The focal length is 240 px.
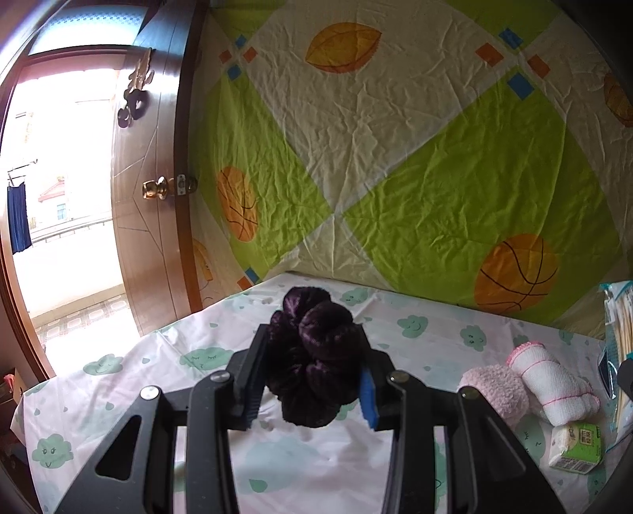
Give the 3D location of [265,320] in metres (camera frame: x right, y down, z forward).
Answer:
(-0.063, 0.072, 0.339)

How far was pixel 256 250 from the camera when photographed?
0.529 metres

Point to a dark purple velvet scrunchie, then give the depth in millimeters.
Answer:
(315, 356), 92 millimeters

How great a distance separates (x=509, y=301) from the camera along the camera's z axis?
28.8 centimetres

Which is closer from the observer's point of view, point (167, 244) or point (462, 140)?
point (462, 140)

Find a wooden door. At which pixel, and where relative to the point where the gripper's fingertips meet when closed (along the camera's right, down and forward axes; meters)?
(150, 190), offset (-0.418, -0.246, 0.384)

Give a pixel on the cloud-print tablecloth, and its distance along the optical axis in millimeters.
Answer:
(119, 380), 190 millimeters

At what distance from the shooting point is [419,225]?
329mm

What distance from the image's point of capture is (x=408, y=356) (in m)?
0.258

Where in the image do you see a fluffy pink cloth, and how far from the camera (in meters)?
(495, 390), 0.144 meters

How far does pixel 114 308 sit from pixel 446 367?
2.729 metres

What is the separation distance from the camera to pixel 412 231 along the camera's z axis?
1.109 ft

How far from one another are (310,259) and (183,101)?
54.4cm

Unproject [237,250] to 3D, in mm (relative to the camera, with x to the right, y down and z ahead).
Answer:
(-179, -50, 581)

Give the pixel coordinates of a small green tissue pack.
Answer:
(578,447)

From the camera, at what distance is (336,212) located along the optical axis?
393mm

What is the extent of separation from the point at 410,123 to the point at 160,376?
1.504 feet

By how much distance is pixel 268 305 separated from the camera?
380 millimetres

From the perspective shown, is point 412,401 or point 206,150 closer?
point 412,401

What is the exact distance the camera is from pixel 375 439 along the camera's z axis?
156mm

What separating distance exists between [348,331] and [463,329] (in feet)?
1.010

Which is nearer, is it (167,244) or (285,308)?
(285,308)
